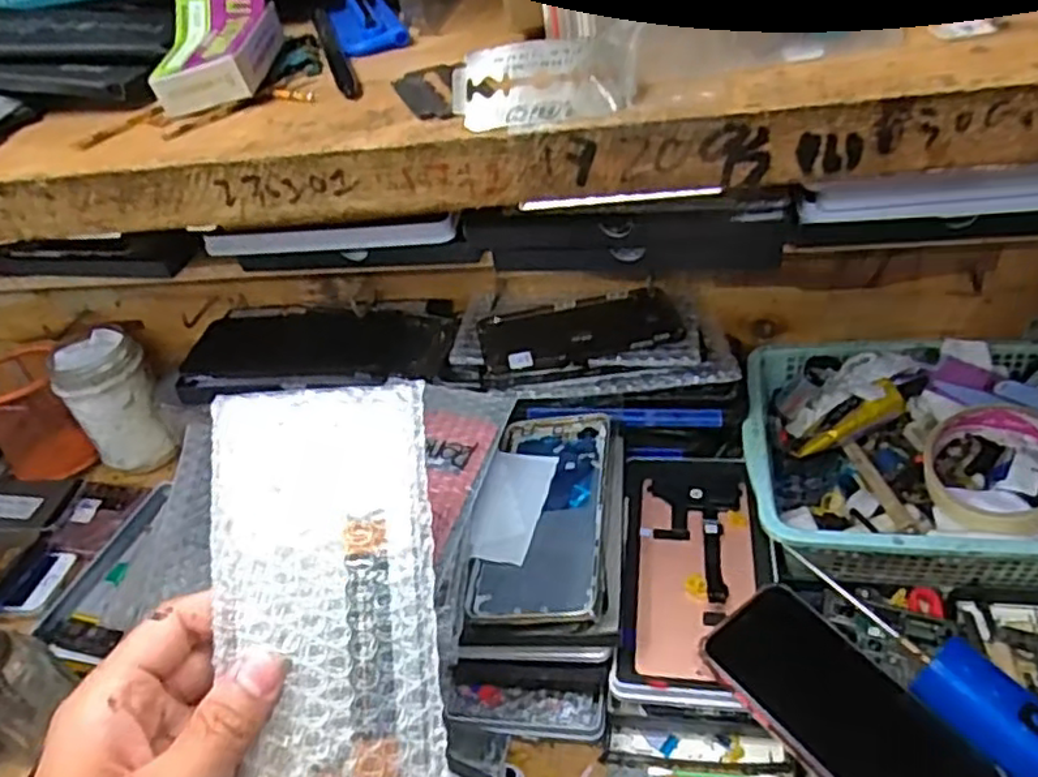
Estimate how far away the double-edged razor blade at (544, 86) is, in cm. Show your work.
Endpoints: (454, 98), (633, 66)
True size ~ 4.2 cm
Apparent size = sqrt((633 - 454)**2 + (98 - 66)**2) = 182 px
Focal length ~ 780 px
Depth = focal length * true size / apparent size = 780 * 4.2 / 182 = 18.0 cm
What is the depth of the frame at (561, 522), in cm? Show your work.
Endpoints: (543, 419), (532, 623)
True size ~ 13.1 cm
Apparent size = sqrt((543 - 532)**2 + (623 - 419)**2) = 204 px
Depth = focal length * true size / apparent size = 780 * 13.1 / 204 = 50.1 cm
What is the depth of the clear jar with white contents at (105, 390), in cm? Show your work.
Endpoints: (80, 338), (152, 470)
True size ~ 13.6 cm
Apparent size = sqrt((152 - 80)**2 + (470 - 338)**2) = 150 px
Depth = focal length * true size / apparent size = 780 * 13.6 / 150 = 70.7 cm
